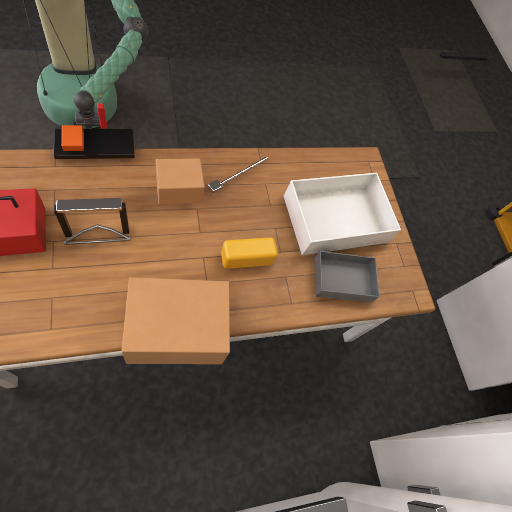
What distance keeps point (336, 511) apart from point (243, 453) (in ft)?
2.862

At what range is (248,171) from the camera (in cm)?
215.0

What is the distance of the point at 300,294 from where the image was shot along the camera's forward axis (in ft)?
6.269

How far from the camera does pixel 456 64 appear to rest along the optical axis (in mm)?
4326

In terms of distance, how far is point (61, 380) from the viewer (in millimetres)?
2329

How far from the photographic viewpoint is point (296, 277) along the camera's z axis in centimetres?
194.4

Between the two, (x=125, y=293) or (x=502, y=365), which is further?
(x=502, y=365)

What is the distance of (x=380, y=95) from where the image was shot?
3.878m

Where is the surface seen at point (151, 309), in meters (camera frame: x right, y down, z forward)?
(-0.383, 0.196, 1.520)

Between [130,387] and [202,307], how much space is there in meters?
1.125

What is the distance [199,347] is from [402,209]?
243.1 cm

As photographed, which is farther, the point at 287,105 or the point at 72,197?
the point at 287,105

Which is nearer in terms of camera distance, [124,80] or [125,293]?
[125,293]

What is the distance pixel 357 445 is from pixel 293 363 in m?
0.607

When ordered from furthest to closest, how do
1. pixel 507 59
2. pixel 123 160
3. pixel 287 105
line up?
pixel 507 59, pixel 287 105, pixel 123 160

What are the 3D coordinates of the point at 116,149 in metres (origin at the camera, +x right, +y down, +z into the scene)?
(-0.669, -0.511, 1.991)

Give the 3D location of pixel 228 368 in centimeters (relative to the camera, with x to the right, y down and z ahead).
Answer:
(-16.8, 68.9, 254.3)

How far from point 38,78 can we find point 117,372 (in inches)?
91.80

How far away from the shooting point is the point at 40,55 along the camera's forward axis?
3.267 metres

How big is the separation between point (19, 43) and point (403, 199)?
3.323 m

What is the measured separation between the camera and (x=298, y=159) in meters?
2.253

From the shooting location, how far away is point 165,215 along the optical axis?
194.4 centimetres

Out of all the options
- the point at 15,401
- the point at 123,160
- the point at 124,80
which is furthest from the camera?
the point at 124,80
